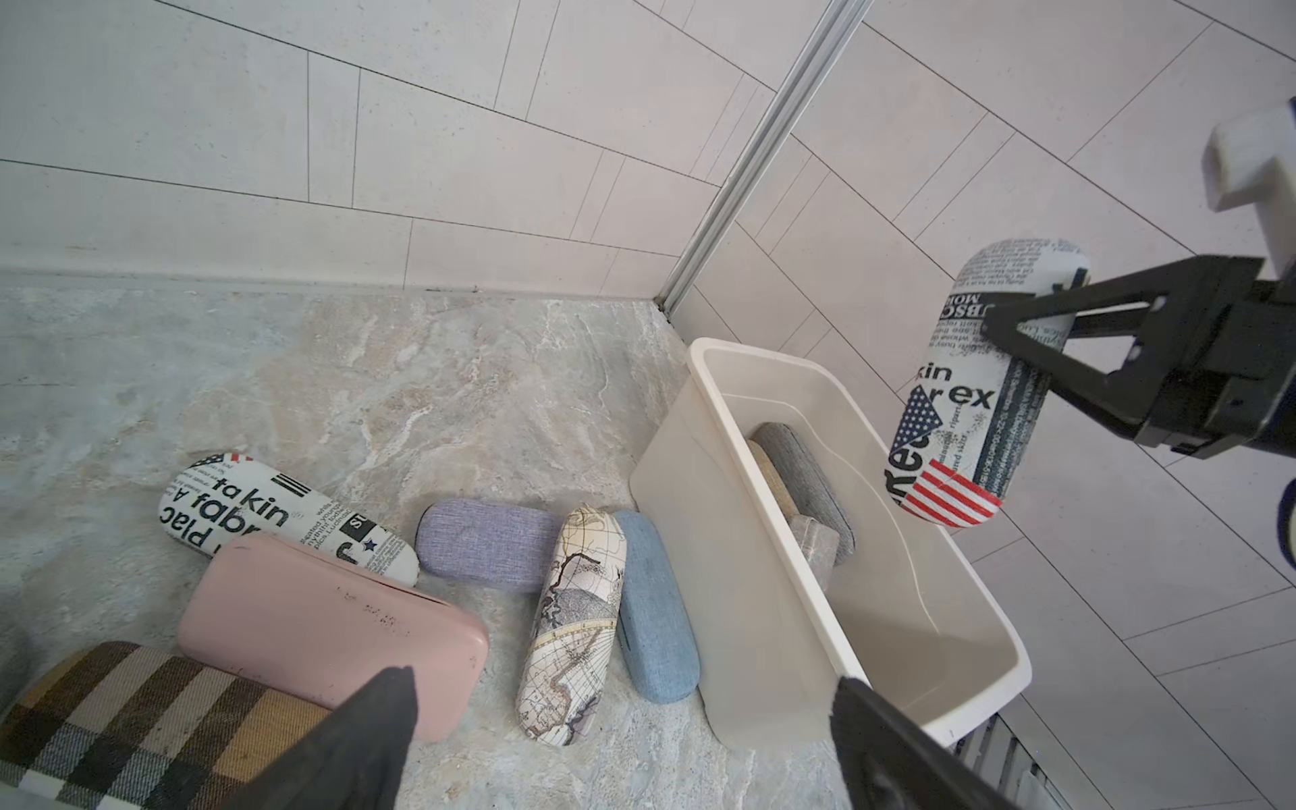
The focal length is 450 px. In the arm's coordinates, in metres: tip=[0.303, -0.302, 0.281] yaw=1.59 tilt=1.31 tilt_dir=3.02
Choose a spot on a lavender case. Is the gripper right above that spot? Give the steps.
Lavender case: pixel (488, 549)
Spot straight below the gripper: below the image
Gap right in the image ≈ -0.002 m
Gap up in the image ≈ 0.163 m
Image right, in the arm's axes = (cos(yaw), sin(yaw)) = (cos(1.59), sin(1.59)) = (-0.019, 1.000)
Image up, in the arm's axes = (-sin(yaw), cos(yaw)) = (-1.000, -0.019)
Move = gap right * image right + gap up * image up = -0.002 * (-0.019, 1.000) + 0.163 * (-1.000, -0.019) = (-0.163, -0.005) m
Target = tip + move = (0.303, -0.302) + (-0.163, -0.005) = (0.140, -0.307) m
Distance to move = sqrt((-0.163)^2 + (-0.005)^2) = 0.163 m
Lined up (within 0.02 m)? 0.163 >= 0.02, so no
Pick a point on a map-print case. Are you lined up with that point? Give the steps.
Map-print case: pixel (574, 616)
Spot straight below the gripper: below the image
Gap right in the image ≈ 0.068 m
Gap up in the image ≈ 0.120 m
Image right, in the arm's axes = (cos(yaw), sin(yaw)) = (cos(1.59), sin(1.59)) = (-0.019, 1.000)
Image up, in the arm's axes = (-sin(yaw), cos(yaw)) = (-1.000, -0.019)
Move = gap right * image right + gap up * image up = 0.068 * (-0.019, 1.000) + 0.120 * (-1.000, -0.019) = (-0.121, 0.066) m
Target = tip + move = (0.303, -0.302) + (-0.121, 0.066) = (0.182, -0.236) m
Distance to move = sqrt((-0.121)^2 + 0.066^2) = 0.138 m
Lined up (within 0.02 m)? 0.138 >= 0.02, so no
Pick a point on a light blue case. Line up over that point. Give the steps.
Light blue case: pixel (657, 605)
Spot straight below the gripper: below the image
Gap right in the image ≈ 0.148 m
Gap up in the image ≈ 0.150 m
Image right, in the arm's axes = (cos(yaw), sin(yaw)) = (cos(1.59), sin(1.59)) = (-0.019, 1.000)
Image up, in the arm's axes = (-sin(yaw), cos(yaw)) = (-1.000, -0.019)
Move = gap right * image right + gap up * image up = 0.148 * (-0.019, 1.000) + 0.150 * (-1.000, -0.019) = (-0.153, 0.145) m
Target = tip + move = (0.303, -0.302) + (-0.153, 0.145) = (0.150, -0.157) m
Distance to move = sqrt((-0.153)^2 + 0.145^2) = 0.211 m
Lined up to begin with (within 0.02 m)? 0.211 >= 0.02, so no
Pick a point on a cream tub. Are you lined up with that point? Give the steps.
Cream tub: pixel (709, 534)
Spot straight below the gripper: below the image
Gap right in the image ≈ 0.166 m
Gap up in the image ≈ 0.185 m
Image right, in the arm's axes = (cos(yaw), sin(yaw)) = (cos(1.59), sin(1.59)) = (-0.019, 1.000)
Image up, in the arm's axes = (-sin(yaw), cos(yaw)) = (-1.000, -0.019)
Move = gap right * image right + gap up * image up = 0.166 * (-0.019, 1.000) + 0.185 * (-1.000, -0.019) = (-0.188, 0.162) m
Target = tip + move = (0.303, -0.302) + (-0.188, 0.162) = (0.115, -0.140) m
Distance to move = sqrt((-0.188)^2 + 0.162^2) = 0.248 m
Lined up (within 0.02 m)? 0.248 >= 0.02, so no
